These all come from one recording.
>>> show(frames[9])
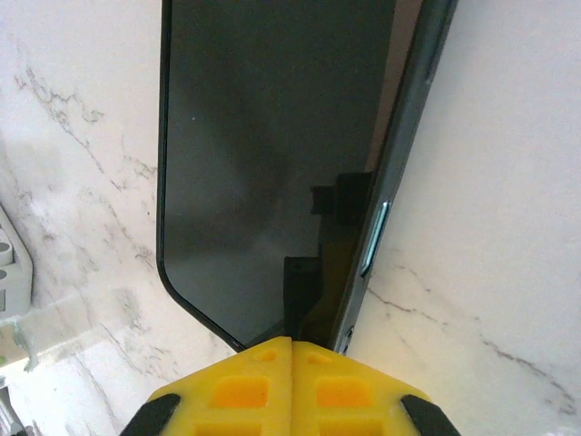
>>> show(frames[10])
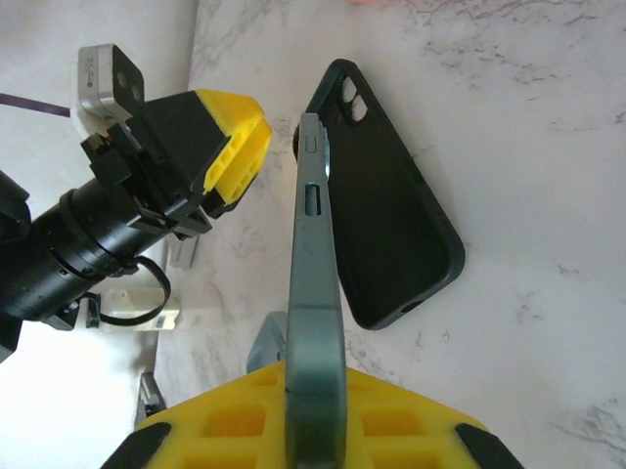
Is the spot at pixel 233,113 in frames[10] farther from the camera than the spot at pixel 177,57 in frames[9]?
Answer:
Yes
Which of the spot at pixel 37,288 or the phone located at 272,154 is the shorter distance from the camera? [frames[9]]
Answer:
The phone located at 272,154
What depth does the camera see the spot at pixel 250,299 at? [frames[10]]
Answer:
33 centimeters
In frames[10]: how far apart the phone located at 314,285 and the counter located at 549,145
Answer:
12 centimeters
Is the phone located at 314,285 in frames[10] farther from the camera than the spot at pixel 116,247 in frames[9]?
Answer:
No
